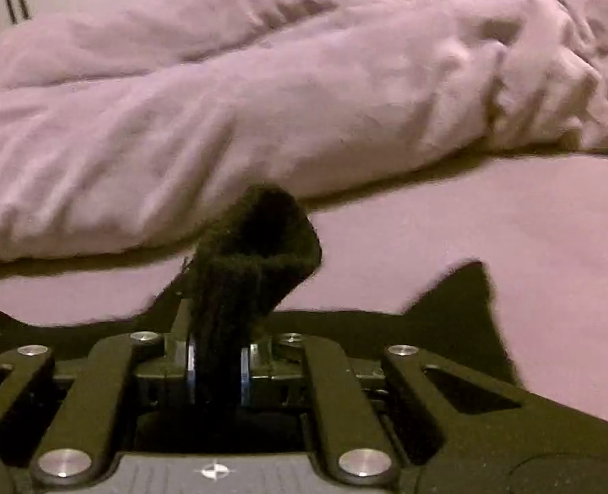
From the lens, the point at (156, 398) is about 3.6 inches away.
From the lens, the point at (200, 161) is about 16.9 inches away.
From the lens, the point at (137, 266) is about 17.4 inches away.
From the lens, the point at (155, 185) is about 17.0 inches away.
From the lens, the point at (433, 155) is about 18.4 inches away.
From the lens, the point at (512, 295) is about 13.0 inches away.
